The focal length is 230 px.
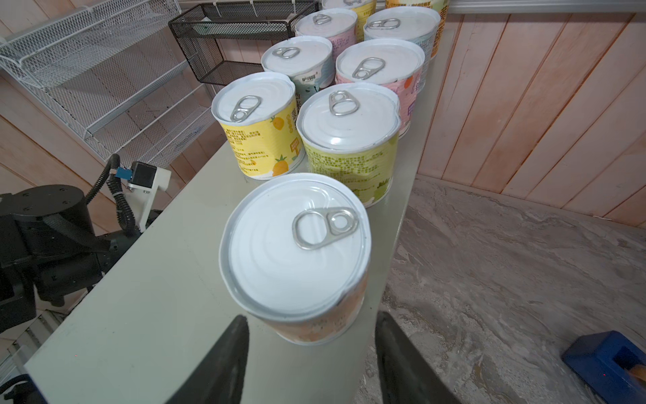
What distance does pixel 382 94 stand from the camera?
6.65 inches

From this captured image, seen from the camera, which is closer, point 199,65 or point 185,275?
point 185,275

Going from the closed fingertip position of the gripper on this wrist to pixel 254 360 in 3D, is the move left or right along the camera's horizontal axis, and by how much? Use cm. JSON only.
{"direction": "left", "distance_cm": 3.1}

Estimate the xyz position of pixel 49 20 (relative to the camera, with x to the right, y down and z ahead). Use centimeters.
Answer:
(-52.2, -34.0, 45.7)

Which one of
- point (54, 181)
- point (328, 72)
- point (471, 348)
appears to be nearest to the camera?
point (328, 72)

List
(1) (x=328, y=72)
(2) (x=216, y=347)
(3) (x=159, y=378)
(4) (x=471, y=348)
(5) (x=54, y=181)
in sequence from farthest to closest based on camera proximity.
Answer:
1. (5) (x=54, y=181)
2. (4) (x=471, y=348)
3. (1) (x=328, y=72)
4. (3) (x=159, y=378)
5. (2) (x=216, y=347)

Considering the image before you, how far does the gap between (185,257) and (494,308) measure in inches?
21.09

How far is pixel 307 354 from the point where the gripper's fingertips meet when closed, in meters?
0.054

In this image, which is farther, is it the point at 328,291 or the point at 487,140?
the point at 487,140

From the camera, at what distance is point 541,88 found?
0.411m

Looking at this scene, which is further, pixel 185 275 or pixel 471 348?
pixel 471 348

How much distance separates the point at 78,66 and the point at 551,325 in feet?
3.213

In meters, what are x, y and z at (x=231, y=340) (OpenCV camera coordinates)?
(-0.026, 0.045, 0.076)

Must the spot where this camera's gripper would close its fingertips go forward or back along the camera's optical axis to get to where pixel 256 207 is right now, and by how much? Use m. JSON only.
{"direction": "forward", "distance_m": 0.031}

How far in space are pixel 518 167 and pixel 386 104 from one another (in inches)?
22.17

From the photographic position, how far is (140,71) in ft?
2.013

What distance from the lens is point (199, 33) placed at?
19.97 inches

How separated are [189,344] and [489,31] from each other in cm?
59.0

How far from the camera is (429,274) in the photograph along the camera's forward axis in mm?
478

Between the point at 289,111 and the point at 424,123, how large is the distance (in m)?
0.144

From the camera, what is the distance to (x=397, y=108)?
6.09 inches

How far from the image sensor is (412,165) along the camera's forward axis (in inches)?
8.04

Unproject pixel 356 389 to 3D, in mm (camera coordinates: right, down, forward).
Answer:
(27, 96, 121)

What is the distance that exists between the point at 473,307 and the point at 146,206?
0.591m

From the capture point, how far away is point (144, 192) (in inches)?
12.95

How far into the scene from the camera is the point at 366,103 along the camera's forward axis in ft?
0.543

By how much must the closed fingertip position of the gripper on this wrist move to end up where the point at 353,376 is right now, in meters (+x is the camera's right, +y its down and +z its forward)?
(0.027, 0.042, 0.030)
